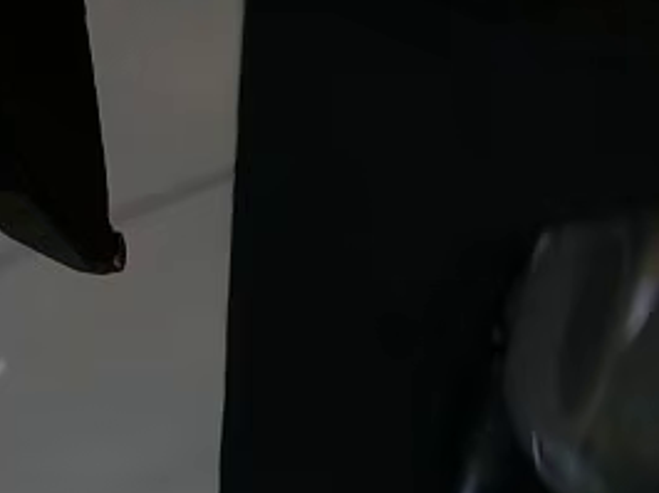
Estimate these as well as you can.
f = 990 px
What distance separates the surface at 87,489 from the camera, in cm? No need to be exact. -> 59 cm
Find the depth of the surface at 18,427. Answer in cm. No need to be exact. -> 61 cm
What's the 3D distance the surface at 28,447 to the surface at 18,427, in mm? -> 14 mm
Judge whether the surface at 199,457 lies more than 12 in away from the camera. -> yes
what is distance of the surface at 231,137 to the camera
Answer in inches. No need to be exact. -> 26 in
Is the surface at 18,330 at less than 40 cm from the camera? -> no
